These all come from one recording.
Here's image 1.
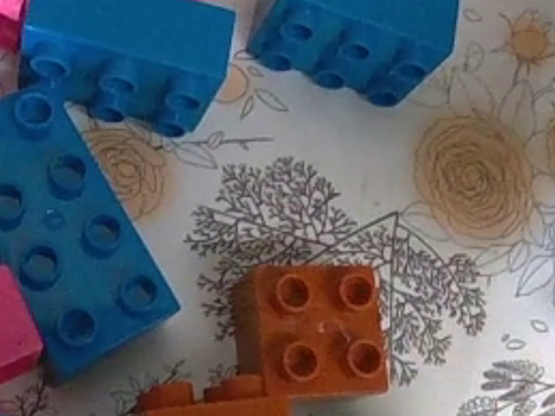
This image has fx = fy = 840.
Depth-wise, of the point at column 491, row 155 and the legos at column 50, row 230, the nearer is the legos at column 50, row 230.
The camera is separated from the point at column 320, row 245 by 22.8 cm.
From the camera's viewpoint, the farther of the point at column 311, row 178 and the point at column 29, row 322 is the point at column 311, row 178.
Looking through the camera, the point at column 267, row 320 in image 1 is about 19.5 cm away.
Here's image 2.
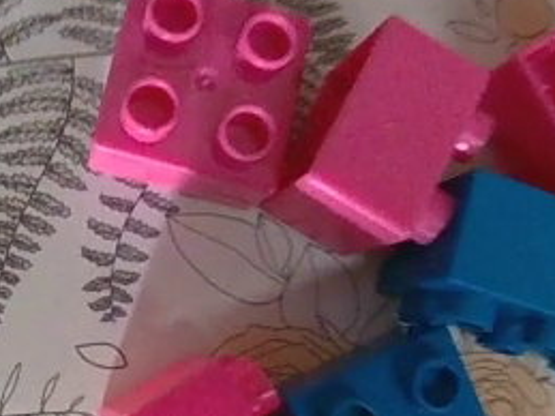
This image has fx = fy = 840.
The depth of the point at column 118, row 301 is 15.0 cm.
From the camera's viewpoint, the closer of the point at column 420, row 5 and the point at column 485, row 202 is the point at column 485, row 202.
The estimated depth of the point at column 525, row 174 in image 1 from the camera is 25.8 cm.
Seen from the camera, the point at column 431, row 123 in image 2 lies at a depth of 13.6 cm.
